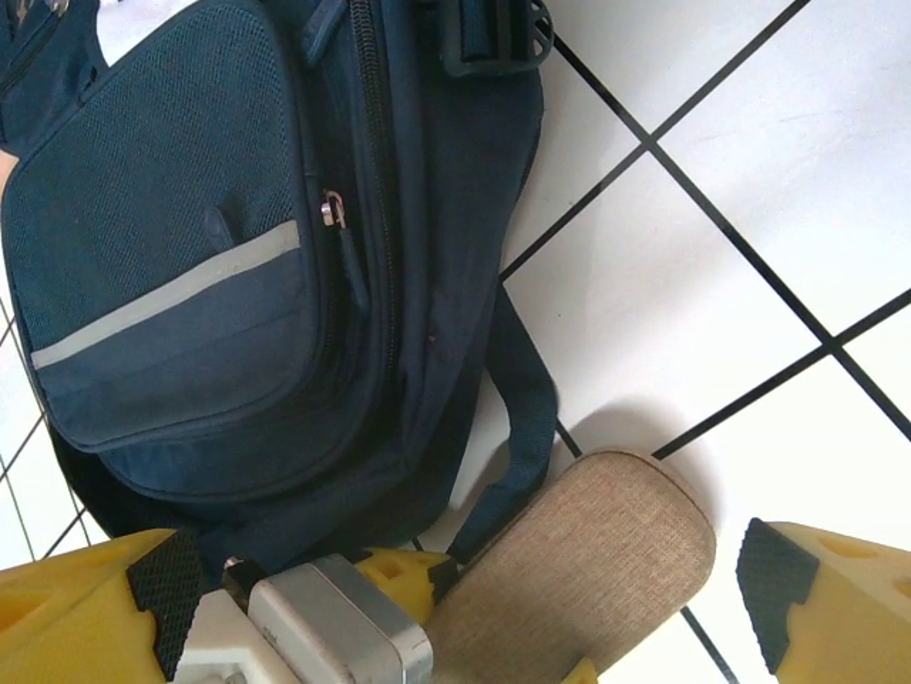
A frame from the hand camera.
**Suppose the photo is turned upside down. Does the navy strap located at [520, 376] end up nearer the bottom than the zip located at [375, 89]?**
no

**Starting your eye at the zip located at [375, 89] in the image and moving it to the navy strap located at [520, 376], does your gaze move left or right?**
right

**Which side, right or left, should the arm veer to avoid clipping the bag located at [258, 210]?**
right

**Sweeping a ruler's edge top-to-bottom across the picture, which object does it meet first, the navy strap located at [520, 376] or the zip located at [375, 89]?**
the zip

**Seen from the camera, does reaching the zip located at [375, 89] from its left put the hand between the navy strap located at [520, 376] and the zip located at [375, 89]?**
no

